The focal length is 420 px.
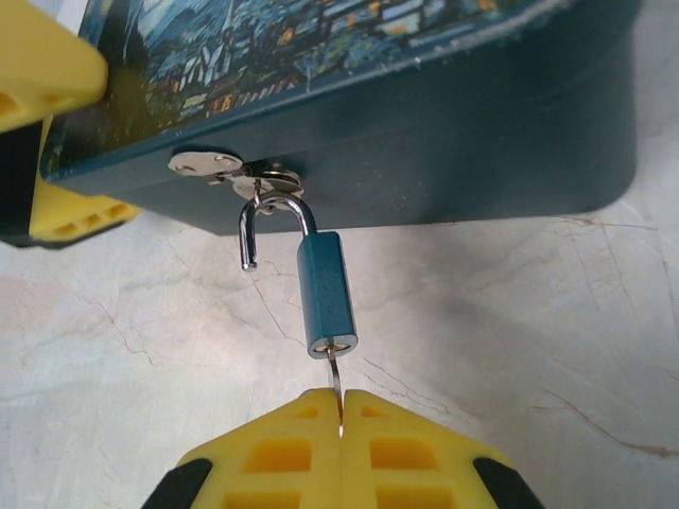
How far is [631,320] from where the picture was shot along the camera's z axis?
0.316 feet

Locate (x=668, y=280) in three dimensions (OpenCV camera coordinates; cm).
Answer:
(7.6, 0.6, 9.4)

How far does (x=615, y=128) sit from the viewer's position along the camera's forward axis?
0.079 metres

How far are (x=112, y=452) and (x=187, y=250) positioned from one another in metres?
0.106

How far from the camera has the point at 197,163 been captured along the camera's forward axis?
3.94 inches

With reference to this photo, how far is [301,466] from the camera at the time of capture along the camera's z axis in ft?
0.240

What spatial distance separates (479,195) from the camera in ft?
0.350

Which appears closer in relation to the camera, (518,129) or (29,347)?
(518,129)

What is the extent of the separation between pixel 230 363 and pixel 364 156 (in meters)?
0.113

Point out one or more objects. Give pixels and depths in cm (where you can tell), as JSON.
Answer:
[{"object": "starry-night tin", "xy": [424, 117], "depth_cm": 7.2}, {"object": "key", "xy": [335, 380]}, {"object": "hasp", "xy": [229, 168], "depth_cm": 10.1}, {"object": "teal padlock", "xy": [326, 292], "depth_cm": 8.9}]

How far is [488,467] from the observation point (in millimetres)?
61

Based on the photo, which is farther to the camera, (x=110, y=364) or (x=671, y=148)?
(x=110, y=364)

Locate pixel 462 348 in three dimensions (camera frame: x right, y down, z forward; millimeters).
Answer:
(36, 26, 118)

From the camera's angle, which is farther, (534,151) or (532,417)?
(532,417)

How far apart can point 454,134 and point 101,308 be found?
240 mm

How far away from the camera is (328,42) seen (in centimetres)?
7.1

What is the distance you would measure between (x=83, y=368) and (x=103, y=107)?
0.596 feet

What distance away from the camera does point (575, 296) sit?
0.104m
